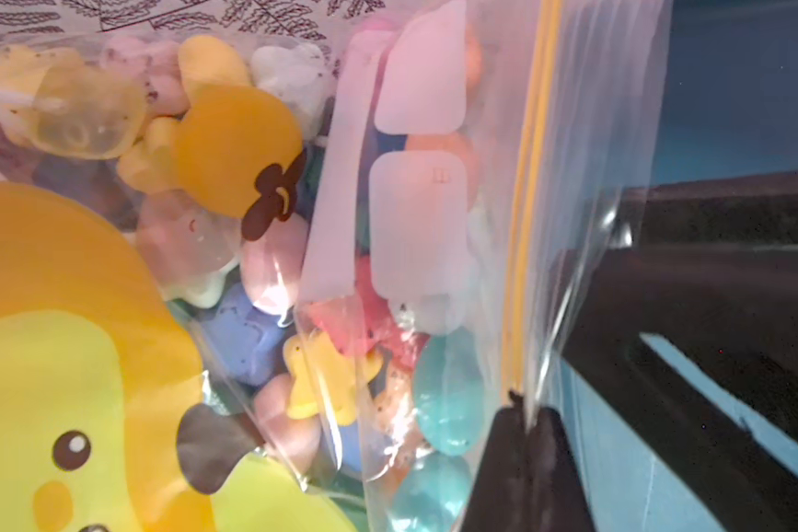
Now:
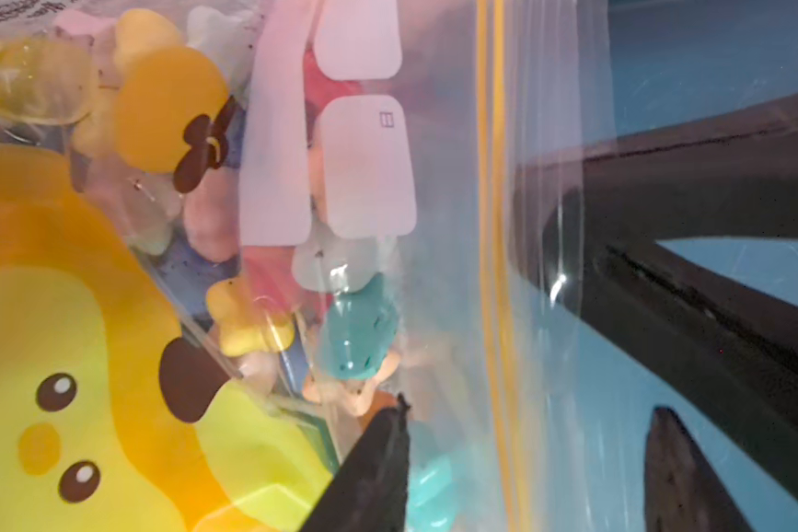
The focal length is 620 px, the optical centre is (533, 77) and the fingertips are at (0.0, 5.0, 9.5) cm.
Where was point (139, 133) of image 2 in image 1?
[198, 174]
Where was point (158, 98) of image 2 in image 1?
[220, 141]
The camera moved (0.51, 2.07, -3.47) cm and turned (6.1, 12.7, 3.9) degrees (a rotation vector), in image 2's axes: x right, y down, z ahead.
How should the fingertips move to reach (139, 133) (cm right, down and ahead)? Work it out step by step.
Same point in image 1: (198, 174)
Lens distortion: small
With the camera's turn undone = (198, 174) rotated by (-6.1, -12.7, -3.9) degrees = (-9, 299)
Shift in y = 299 − 133 = 166 px
Pixels from centre = 299 − 77 = 222 px
Depth = (focal length × move down − pixels from centre × move ahead) ÷ shift = (620 × 2.07 − 222 × (-3.47)) ÷ 166 = (1283.4 − (-770.34)) ÷ 166 = 2053.74 ÷ 166 = 12.4 cm
Right of the camera = (x − centre x) × depth ÷ focal length = (139 − 533) × 12.4 ÷ 620 = -7.9 cm
Down from the camera = (y − centre y) × depth ÷ focal length = (133 − 77) × 12.4 ÷ 620 = 1.1 cm
Offset = (right, down, depth) − fingertips = (-7.9, 1.1, 12.4) − (0.0, 5.0, 9.5) = (-7.9, -3.9, 2.9) cm
Would closing now pinch that exact spot? no
